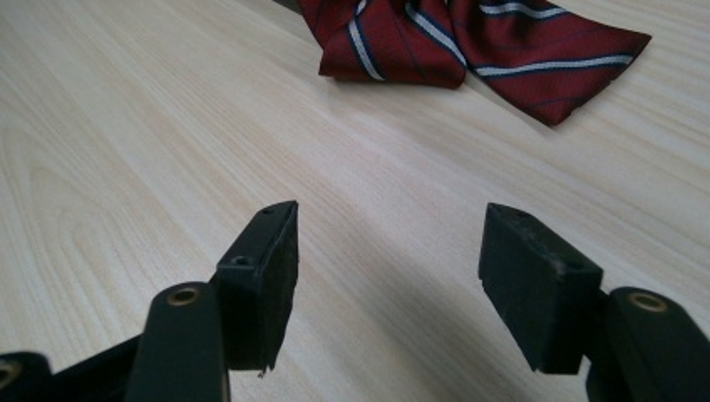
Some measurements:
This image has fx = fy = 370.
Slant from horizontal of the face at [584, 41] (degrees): 8
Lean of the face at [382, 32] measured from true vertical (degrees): 60
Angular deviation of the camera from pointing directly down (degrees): 27
